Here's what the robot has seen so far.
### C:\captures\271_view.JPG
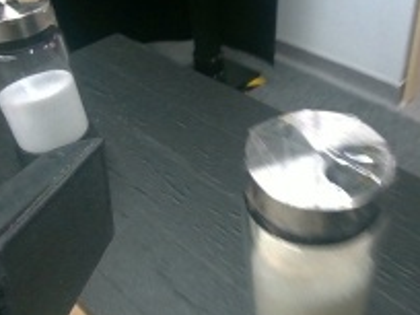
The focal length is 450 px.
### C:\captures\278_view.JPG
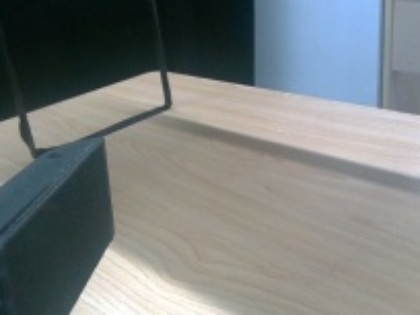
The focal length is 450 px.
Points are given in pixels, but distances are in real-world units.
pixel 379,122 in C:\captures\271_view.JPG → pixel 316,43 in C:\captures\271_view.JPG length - 1.5 feet.
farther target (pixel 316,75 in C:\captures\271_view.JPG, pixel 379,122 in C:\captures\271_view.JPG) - Pixel 316,75 in C:\captures\271_view.JPG.
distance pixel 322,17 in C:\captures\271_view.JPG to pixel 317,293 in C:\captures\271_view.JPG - 5.8 feet.
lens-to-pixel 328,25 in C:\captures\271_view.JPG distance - 6.0 feet.
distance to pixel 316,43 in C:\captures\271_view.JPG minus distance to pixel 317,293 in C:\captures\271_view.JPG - 5.6 feet.
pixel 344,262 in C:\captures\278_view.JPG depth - 1.2 feet.
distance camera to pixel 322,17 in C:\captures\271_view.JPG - 6.0 feet.
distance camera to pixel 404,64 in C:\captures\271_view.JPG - 5.5 feet.
